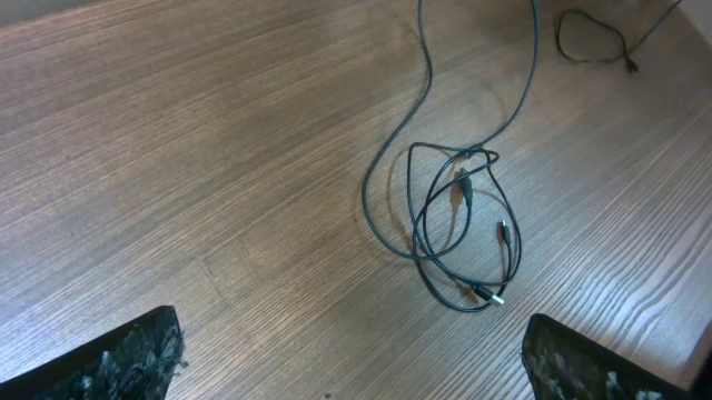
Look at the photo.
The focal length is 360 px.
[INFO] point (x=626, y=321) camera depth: 17.4 inches
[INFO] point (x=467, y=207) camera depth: 16.5 inches
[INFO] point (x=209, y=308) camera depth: 12.3 inches
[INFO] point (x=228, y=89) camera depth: 14.8 inches
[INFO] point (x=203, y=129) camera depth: 14.0 inches
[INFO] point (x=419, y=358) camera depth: 13.9 inches
